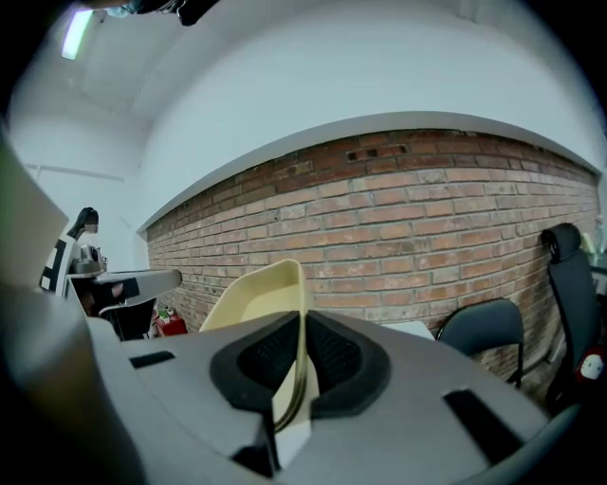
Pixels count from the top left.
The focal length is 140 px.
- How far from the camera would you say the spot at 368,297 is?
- ~45.4 cm
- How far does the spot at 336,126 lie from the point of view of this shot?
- ~36.7 cm
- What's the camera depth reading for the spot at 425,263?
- ~38.8 cm
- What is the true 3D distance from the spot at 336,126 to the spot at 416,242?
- ~45.4 cm
